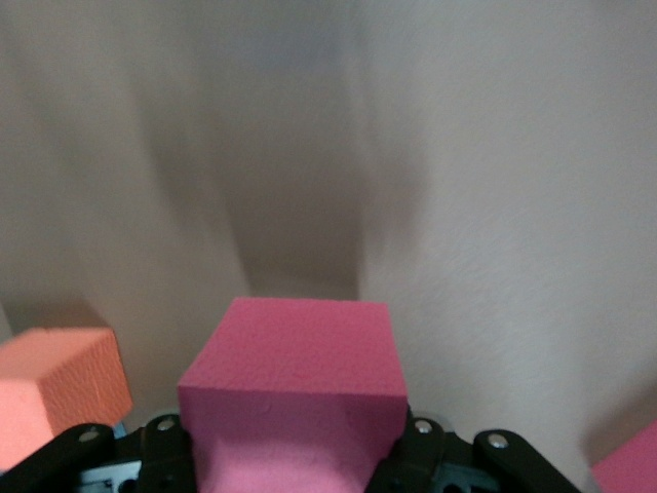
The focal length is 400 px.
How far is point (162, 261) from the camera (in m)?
0.238
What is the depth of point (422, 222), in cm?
20.9
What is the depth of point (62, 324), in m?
0.263
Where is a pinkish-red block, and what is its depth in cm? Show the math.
Location: (293, 392)
Edges: (179, 395), (406, 395)
Apparent span = 406 - 179 = 227 px
Actual span: about 5.7 cm
Distance from the camera = focal length * actual span / apparent span = 400 * 5.7 / 227 = 10.0 cm
